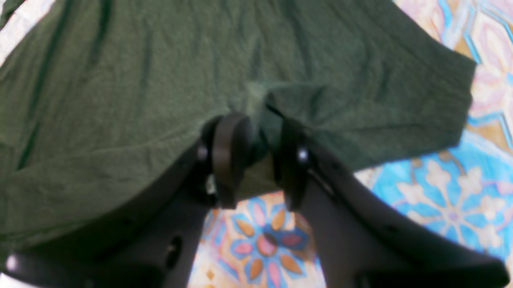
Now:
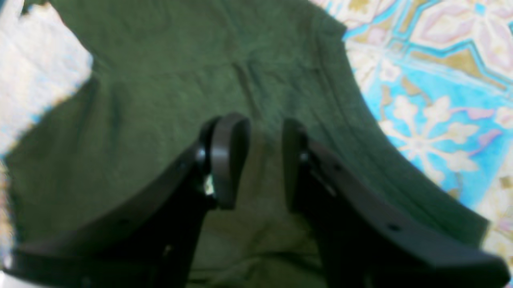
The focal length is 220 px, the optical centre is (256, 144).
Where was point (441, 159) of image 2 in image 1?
[473, 233]
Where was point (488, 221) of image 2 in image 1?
out of view
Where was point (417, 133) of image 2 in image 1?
[451, 203]
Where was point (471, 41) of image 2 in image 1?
[502, 113]
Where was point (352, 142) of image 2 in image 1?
hidden
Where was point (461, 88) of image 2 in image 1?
[495, 160]
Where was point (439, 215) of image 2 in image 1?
out of view
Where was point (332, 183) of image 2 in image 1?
on the gripper
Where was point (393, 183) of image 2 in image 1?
hidden
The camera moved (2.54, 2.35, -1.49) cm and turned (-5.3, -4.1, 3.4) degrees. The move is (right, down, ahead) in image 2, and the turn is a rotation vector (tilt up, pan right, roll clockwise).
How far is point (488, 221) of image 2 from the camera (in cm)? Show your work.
Same point in image 1: out of view, so can't triangulate
Depth by eye ≈ 13.1 cm
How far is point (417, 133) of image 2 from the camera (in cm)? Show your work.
Same point in image 1: (451, 203)
Lens distortion: small
Corrected for the turn = (451, 203) rotated by (5.3, 4.1, -3.4) degrees = (480, 172)
Parallax in x = 480 − 417 = 63 px
Pixels from centre = 480 − 256 = 224 px
Depth = (focal length × move right − pixels from centre × move ahead) / parallax = (220 × 2.54 − 224 × (-1.49)) / 63 = (558.8 − (-333.76)) / 63 = 892.56 / 63 = 14.2 cm
